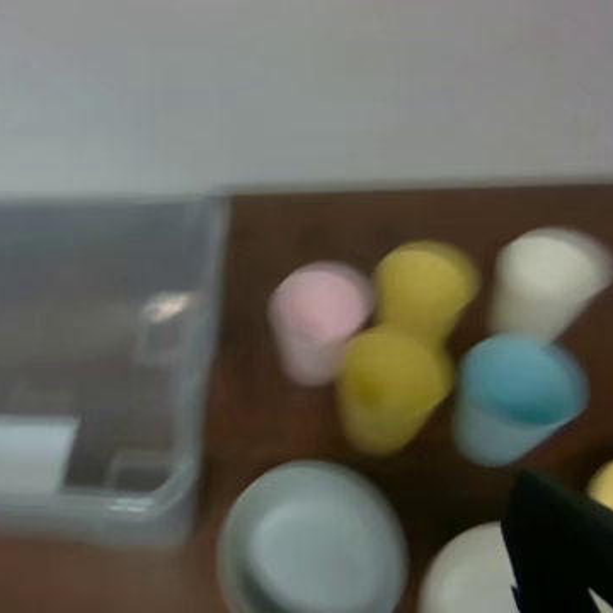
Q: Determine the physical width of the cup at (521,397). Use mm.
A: 98 millimetres
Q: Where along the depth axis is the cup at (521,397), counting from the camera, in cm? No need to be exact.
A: 41 centimetres
